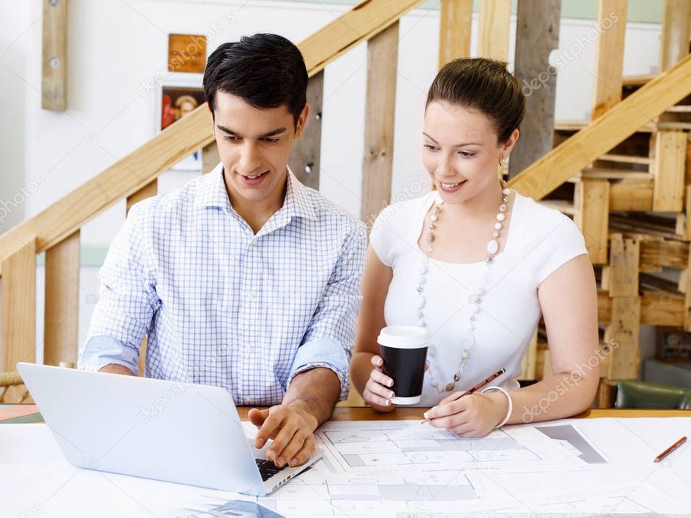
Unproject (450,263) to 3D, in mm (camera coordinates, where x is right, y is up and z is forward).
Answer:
(235, -9, 1797)

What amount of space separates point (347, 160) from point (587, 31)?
1.45 metres

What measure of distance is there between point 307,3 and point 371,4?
183 centimetres

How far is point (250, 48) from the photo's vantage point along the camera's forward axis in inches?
59.1

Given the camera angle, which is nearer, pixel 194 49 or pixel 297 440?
pixel 297 440

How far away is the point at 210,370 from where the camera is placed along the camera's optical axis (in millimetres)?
1629

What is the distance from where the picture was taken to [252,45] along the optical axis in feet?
4.94

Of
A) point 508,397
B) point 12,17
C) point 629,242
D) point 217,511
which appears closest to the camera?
point 217,511

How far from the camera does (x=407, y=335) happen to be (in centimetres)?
143

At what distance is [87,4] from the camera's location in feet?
12.5

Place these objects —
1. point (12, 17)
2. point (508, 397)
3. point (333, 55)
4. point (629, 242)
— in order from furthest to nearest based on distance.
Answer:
point (12, 17) > point (629, 242) > point (333, 55) > point (508, 397)

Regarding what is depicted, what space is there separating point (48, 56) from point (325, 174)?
1.43 m

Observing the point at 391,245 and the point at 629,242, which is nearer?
the point at 391,245

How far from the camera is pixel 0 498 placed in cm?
110

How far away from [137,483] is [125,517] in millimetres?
113

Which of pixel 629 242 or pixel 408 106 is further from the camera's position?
pixel 408 106

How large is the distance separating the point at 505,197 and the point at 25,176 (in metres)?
2.80

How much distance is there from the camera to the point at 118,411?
113cm

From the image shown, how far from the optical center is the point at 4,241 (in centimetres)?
221

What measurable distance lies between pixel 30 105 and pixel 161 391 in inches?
126

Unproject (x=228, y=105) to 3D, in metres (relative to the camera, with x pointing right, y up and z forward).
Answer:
(-0.22, 0.29, 1.48)

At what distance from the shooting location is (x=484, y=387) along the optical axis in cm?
174

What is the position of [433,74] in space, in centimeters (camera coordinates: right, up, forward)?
(45, 95, 412)
